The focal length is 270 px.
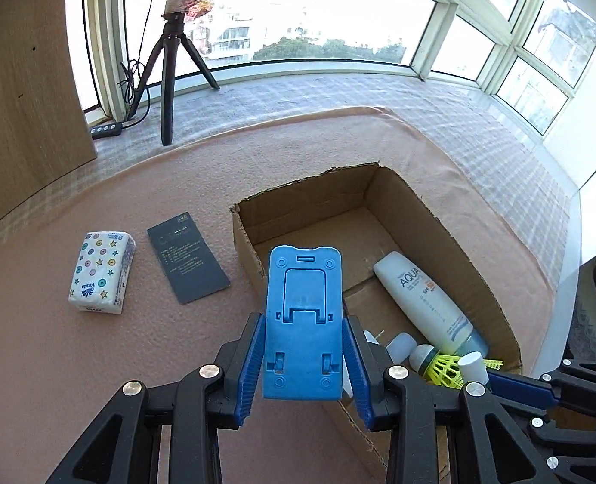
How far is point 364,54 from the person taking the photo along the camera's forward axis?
620 mm

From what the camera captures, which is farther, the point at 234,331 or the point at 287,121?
the point at 287,121

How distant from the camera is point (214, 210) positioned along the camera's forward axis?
10.88 inches

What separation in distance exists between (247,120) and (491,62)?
147.9cm

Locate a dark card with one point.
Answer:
[188,257]

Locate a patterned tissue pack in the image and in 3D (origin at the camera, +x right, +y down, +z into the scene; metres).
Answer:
(102, 272), at (-0.173, 0.025, 0.187)

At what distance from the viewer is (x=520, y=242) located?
1.148 ft

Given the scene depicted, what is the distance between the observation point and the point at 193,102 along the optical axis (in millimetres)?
403

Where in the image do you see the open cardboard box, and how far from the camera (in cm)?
(310, 199), 25.2 cm

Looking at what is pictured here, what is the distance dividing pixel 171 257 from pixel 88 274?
0.284 feet

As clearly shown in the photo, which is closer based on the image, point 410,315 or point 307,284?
point 307,284

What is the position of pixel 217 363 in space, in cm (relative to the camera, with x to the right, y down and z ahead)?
(-2.8, 4.2, 8.3)

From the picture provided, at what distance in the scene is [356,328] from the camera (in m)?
0.107

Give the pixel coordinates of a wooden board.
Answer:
(14, 87)

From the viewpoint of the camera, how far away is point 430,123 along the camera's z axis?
519mm

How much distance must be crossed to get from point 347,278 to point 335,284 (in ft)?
0.406

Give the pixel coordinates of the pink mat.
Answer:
(86,365)

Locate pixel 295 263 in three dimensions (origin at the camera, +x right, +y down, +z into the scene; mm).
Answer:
(-1, 11, 134)

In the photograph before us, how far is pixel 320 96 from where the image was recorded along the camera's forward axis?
1.570 feet

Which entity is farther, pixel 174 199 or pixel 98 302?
pixel 174 199

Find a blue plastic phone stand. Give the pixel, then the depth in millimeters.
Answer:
[302, 302], 125 millimeters

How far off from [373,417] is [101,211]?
33.0cm

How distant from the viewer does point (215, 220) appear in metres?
0.270
